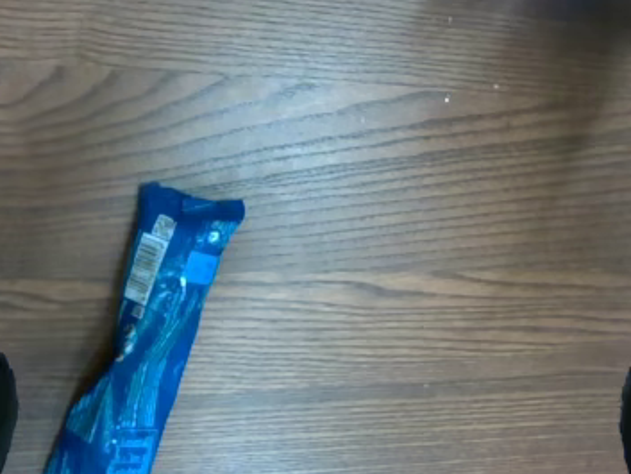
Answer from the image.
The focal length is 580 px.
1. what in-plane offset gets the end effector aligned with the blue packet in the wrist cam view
Left: 11.1 centimetres, down: 19.5 centimetres
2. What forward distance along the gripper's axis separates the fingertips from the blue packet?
Approximately 14.3 centimetres
